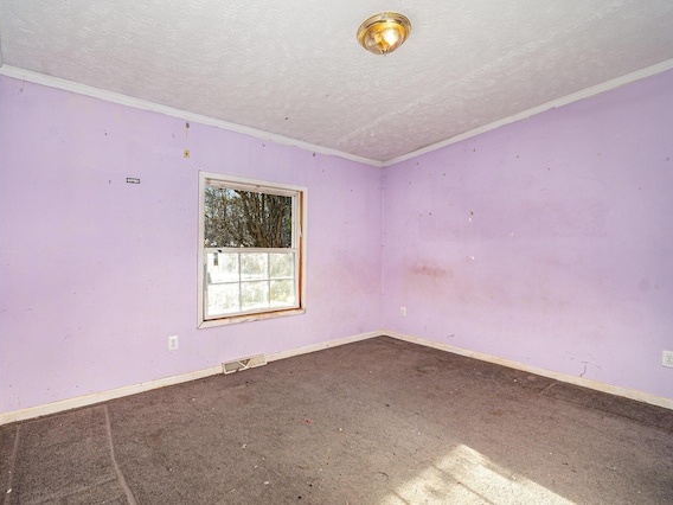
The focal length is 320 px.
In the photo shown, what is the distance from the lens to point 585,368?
2814 mm

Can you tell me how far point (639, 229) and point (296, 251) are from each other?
310cm

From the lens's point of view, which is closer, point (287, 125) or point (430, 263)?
point (287, 125)

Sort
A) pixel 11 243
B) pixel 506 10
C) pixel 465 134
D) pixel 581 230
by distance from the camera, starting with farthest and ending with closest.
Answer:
1. pixel 465 134
2. pixel 581 230
3. pixel 11 243
4. pixel 506 10

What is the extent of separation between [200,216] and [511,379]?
3253 mm

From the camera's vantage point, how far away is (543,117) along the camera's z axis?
3.06 metres

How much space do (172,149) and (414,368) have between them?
3.12m

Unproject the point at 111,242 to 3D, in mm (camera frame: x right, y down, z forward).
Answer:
(-1809, -80, 2572)

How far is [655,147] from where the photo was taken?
97.9 inches

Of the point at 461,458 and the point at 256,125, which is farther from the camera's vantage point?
the point at 256,125

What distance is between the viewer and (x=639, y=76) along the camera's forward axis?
8.23ft

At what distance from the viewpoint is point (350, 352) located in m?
3.81

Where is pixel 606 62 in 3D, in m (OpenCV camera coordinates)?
(1.93, -1.36, 2.35)

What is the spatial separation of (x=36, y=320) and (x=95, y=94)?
1759mm

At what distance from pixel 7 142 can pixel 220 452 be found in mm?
2513

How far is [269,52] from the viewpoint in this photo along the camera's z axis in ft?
6.96

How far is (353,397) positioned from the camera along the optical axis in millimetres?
2643

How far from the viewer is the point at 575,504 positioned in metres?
1.52

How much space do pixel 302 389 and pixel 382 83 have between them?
8.54 ft

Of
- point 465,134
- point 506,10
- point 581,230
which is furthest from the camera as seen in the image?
point 465,134

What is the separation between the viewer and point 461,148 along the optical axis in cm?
374

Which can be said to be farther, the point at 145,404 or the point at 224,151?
the point at 224,151

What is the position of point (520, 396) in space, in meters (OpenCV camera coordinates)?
(1.50, 1.17, 2.66)
